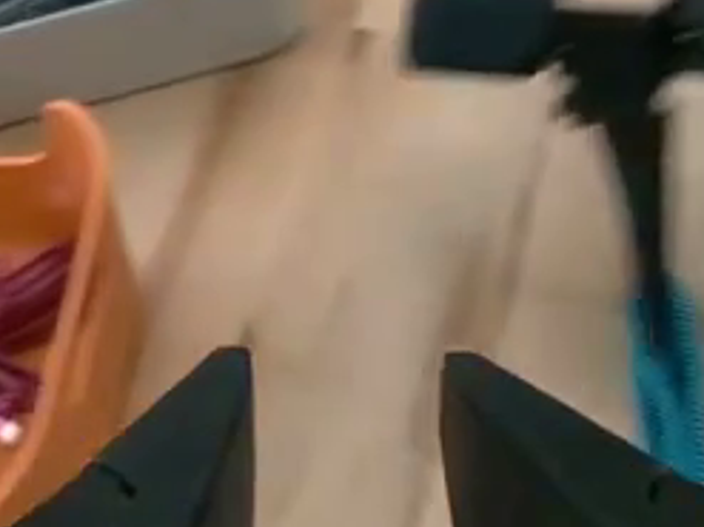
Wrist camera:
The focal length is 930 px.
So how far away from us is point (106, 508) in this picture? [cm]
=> 6.7 cm
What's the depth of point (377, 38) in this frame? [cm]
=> 38.9 cm
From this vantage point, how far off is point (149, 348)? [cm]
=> 32.7 cm
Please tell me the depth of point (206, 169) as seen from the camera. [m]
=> 0.364 m
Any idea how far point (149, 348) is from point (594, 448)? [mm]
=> 262 mm
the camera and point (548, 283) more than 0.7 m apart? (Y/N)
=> N
